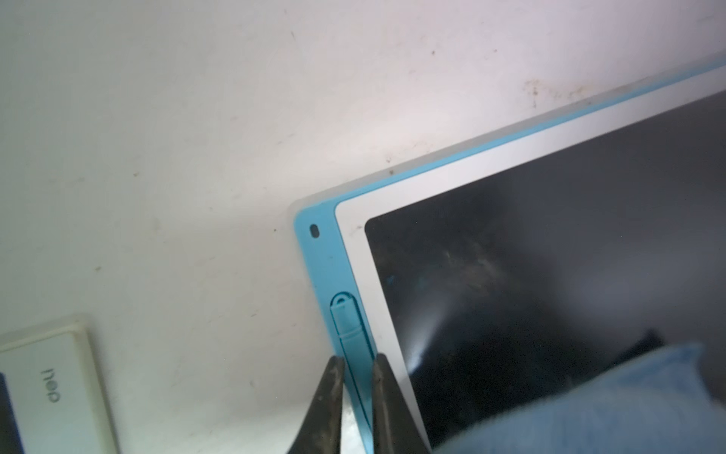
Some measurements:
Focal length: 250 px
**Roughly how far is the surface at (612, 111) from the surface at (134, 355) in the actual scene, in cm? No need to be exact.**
Roughly 19 cm.

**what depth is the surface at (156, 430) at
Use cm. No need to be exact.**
About 9 cm from the camera.

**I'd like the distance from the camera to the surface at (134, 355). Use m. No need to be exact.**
Around 0.09 m.

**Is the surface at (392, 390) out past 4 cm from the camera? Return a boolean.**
true

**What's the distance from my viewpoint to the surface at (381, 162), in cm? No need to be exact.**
Roughly 9 cm.

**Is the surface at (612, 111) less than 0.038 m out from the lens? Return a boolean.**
false

